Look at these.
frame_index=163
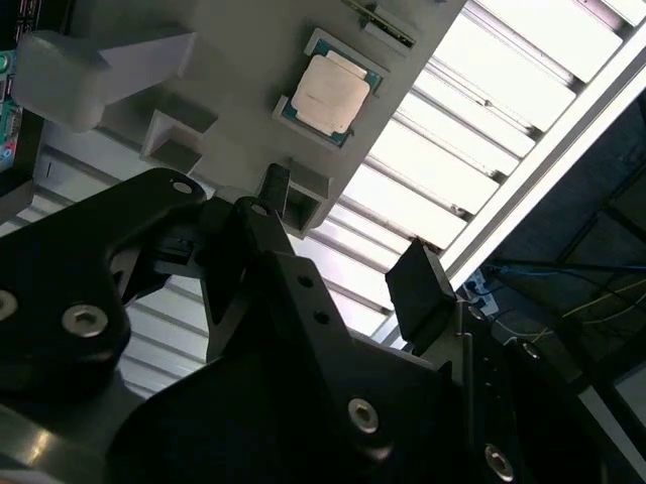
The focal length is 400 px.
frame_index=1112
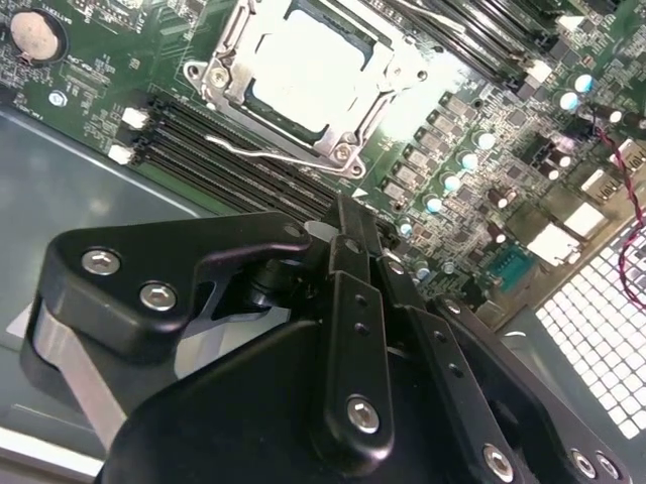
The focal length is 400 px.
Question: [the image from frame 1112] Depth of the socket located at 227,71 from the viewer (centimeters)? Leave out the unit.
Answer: 18.8

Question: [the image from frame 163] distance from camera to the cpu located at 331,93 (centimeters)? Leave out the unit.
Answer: 26.4

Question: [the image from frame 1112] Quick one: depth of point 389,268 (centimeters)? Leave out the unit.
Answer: 12.3

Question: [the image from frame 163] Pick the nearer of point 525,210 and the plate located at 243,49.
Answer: plate located at 243,49

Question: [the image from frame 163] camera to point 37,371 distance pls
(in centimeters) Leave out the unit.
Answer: 5.2

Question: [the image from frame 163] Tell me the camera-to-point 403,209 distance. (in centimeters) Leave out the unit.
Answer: 32.9

